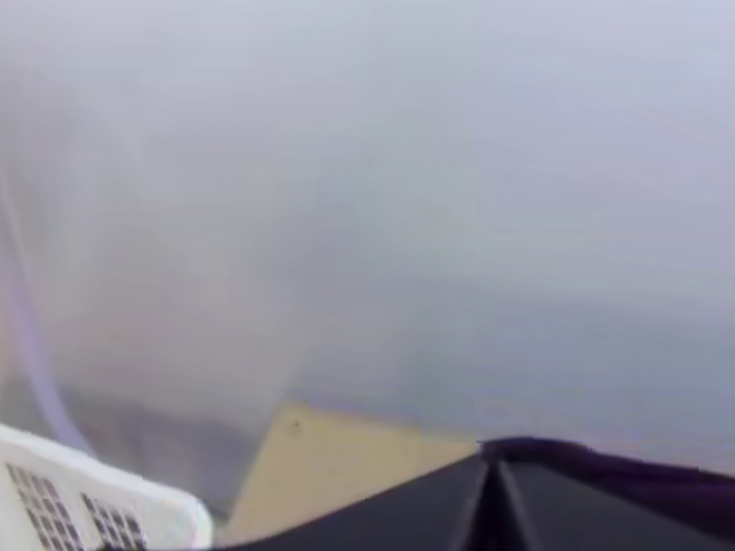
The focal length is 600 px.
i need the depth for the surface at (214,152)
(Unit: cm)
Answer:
Approximately 55.0 cm.
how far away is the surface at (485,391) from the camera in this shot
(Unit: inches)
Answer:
The surface at (485,391) sits about 24.9 in away.
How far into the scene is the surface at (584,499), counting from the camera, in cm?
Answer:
Somewhere near 7.0 cm.
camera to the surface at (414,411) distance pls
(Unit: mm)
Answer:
Looks like 673 mm.
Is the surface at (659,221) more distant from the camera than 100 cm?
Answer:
nope
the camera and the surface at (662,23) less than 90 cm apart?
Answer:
yep
